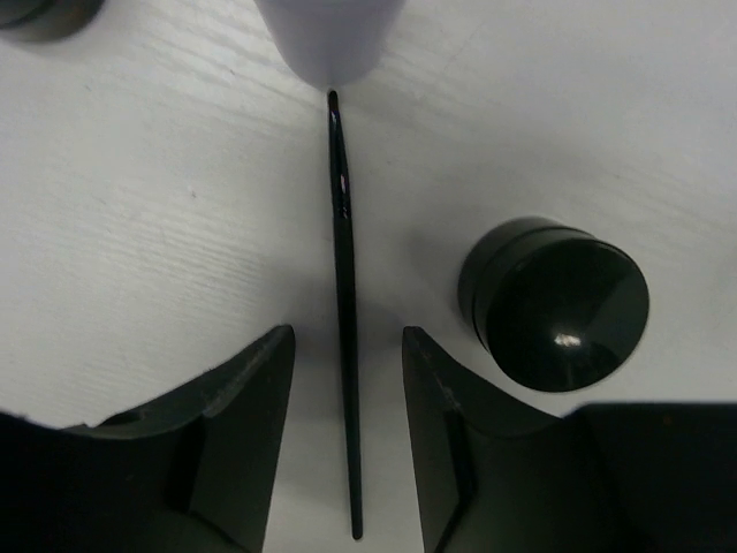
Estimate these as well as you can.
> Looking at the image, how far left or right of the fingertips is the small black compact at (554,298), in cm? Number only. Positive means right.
5
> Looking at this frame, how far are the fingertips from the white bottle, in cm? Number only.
9
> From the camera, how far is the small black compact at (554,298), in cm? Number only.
12
